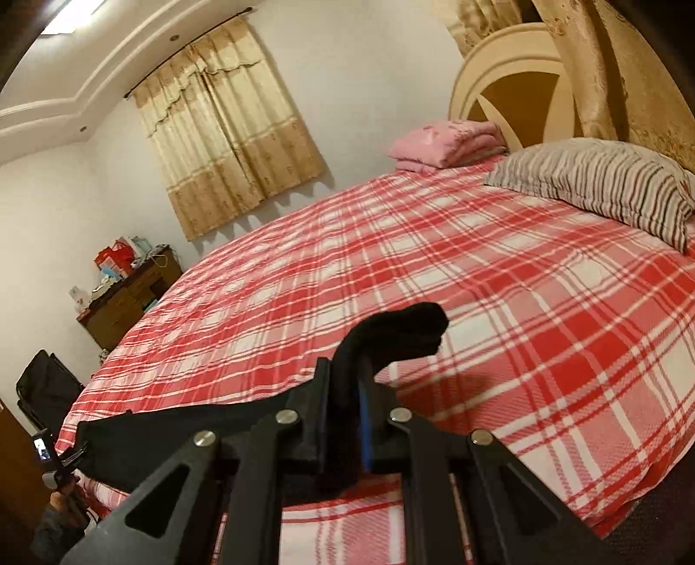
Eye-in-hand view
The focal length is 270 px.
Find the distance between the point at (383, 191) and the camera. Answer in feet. 3.3 feet
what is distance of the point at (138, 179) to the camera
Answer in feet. 6.7 feet
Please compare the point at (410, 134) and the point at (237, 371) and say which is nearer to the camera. the point at (237, 371)
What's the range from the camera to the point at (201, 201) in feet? 7.1 feet
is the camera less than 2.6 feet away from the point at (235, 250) nope
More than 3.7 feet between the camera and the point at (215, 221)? yep
